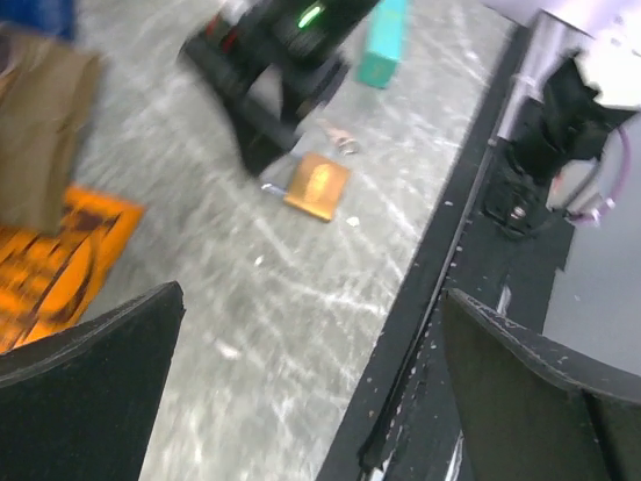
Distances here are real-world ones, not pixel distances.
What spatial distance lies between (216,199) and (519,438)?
0.394m

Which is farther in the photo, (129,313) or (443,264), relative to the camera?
(443,264)

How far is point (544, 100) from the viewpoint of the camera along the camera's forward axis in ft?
1.517

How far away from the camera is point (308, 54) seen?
316mm

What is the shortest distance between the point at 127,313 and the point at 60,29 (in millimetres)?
429

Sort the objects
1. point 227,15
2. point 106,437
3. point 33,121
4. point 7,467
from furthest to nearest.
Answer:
point 33,121, point 227,15, point 106,437, point 7,467

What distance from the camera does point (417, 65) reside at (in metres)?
0.576

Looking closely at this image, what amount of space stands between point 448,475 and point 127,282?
1.068ft

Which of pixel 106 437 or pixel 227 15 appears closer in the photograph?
pixel 106 437

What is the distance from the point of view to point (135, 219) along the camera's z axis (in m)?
0.384

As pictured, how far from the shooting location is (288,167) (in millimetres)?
477

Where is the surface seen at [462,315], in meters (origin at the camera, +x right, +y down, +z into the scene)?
(0.039, 0.020, 0.122)

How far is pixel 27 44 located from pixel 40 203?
15.8 cm

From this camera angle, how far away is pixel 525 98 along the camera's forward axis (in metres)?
0.591

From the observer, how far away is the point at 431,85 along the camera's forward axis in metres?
0.568

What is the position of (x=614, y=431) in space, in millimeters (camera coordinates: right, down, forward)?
(38, 24, 57)

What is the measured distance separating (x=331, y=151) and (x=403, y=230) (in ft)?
0.381

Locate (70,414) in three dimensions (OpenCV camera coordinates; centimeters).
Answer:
(-4.8, 3.3, 8.6)

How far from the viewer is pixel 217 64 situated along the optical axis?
31.6cm

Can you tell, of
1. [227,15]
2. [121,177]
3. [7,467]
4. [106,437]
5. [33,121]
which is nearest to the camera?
[7,467]

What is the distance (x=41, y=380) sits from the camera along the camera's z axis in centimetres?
7.7

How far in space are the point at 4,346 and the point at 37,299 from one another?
0.036m

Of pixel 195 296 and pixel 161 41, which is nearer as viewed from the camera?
pixel 195 296
